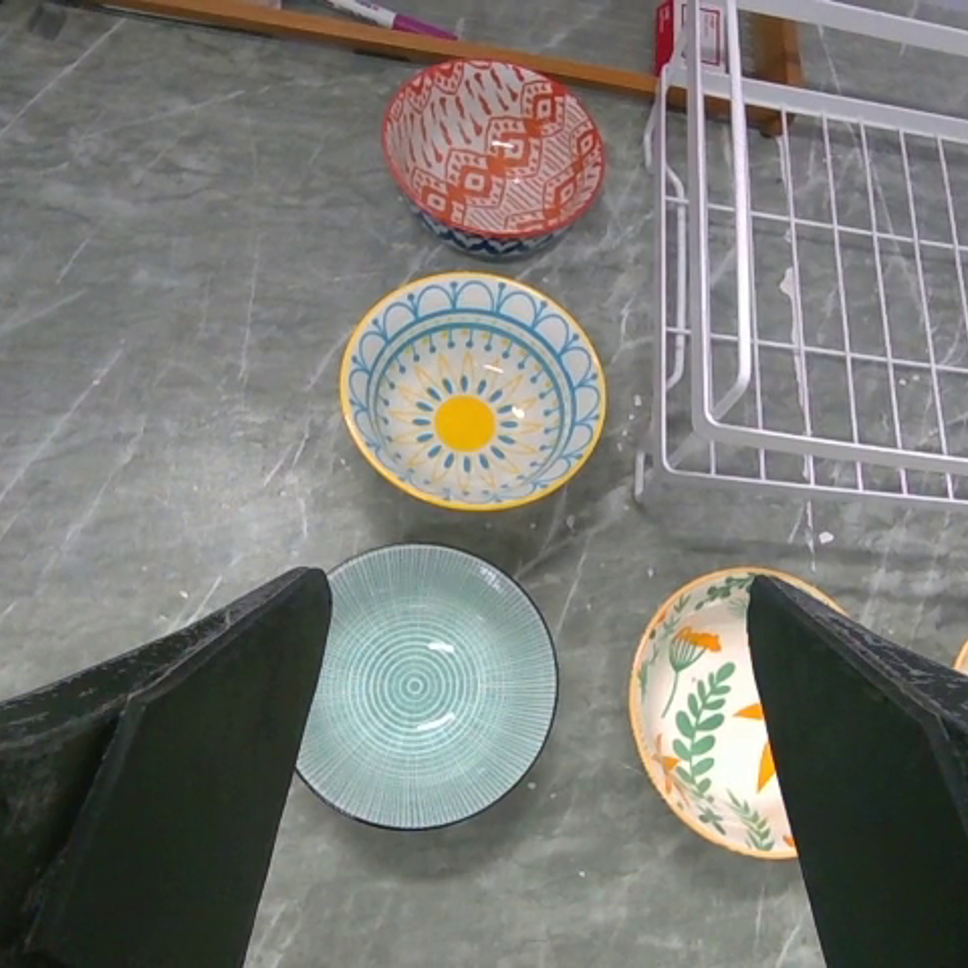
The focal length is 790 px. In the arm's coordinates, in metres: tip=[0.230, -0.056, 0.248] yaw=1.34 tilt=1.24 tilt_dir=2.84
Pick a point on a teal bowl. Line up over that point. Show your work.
Teal bowl: pixel (430, 686)
Where the gripper would land: (450, 702)
Gap right in the image ≈ -0.010 m
Gap up in the image ≈ 0.007 m
Image right, in the arm's axes = (cos(yaw), sin(yaw)) = (cos(1.34), sin(1.34)) = (0.229, 0.973)
Image up, in the arm's axes = (-sin(yaw), cos(yaw)) = (-0.973, 0.229)
Move = gap right × image right + gap up × image up = -0.010 × (0.229, 0.973) + 0.007 × (-0.973, 0.229) = (-0.009, -0.008) m
Goal = tip + move = (0.230, -0.056) + (-0.009, -0.008) = (0.221, -0.064) m
Distance to move = √((-0.009)² + (-0.008)²) = 0.012 m
Lined up to begin with (within 0.02 m)? 0.012 < 0.02, so yes
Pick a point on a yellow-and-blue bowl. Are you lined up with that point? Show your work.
Yellow-and-blue bowl: pixel (472, 388)
Where the gripper would land: (450, 702)
Gap right in the image ≈ 0.004 m
Gap up in the image ≈ 0.160 m
Image right, in the arm's axes = (cos(yaw), sin(yaw)) = (cos(1.34), sin(1.34)) = (0.229, 0.973)
Image up, in the arm's axes = (-sin(yaw), cos(yaw)) = (-0.973, 0.229)
Move = gap right × image right + gap up × image up = 0.004 × (0.229, 0.973) + 0.160 × (-0.973, 0.229) = (-0.155, 0.041) m
Goal = tip + move = (0.230, -0.056) + (-0.155, 0.041) = (0.075, -0.015) m
Distance to move = √((-0.155)² + 0.041²) = 0.160 m
Lined up (within 0.02 m)? 0.160 ≥ 0.02, so no
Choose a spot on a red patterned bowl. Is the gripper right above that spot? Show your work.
Red patterned bowl: pixel (493, 152)
Where the gripper would land: (450, 702)
Gap right in the image ≈ 0.009 m
Gap up in the image ≈ 0.310 m
Image right, in the arm's axes = (cos(yaw), sin(yaw)) = (cos(1.34), sin(1.34)) = (0.229, 0.973)
Image up, in the arm's axes = (-sin(yaw), cos(yaw)) = (-0.973, 0.229)
Move = gap right × image right + gap up × image up = 0.009 × (0.229, 0.973) + 0.310 × (-0.973, 0.229) = (-0.300, 0.080) m
Goal = tip + move = (0.230, -0.056) + (-0.300, 0.080) = (-0.070, 0.024) m
Distance to move = √((-0.300)² + 0.080²) = 0.310 m
Lined up (within 0.02 m)? 0.310 ≥ 0.02, so no
